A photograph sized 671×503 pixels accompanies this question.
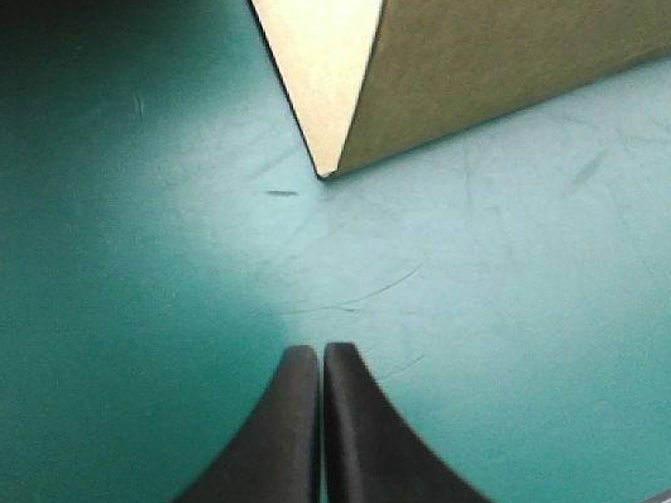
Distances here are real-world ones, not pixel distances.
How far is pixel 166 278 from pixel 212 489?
11.7 centimetres

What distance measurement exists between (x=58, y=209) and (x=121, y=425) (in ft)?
0.211

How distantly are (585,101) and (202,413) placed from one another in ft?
0.506

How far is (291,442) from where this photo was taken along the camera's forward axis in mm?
83

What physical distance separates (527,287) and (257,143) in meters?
0.095

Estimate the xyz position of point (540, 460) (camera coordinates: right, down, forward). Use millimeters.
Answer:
(61, 63, 194)

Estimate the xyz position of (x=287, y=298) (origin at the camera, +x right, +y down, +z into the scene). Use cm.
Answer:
(-1.4, 1.4, 18.7)

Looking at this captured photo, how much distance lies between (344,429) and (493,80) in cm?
10.6

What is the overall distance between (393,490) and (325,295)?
118mm

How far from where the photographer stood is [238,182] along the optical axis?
187 mm

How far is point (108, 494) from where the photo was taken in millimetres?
176

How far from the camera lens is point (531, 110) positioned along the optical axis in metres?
0.202

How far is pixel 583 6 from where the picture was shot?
0.439ft

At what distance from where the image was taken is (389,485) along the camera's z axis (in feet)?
0.240

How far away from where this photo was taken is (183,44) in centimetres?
18.7

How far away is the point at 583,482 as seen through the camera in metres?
0.196

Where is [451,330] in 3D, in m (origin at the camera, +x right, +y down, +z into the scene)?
(0.035, 0.024, 0.193)

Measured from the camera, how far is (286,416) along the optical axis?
0.294 ft
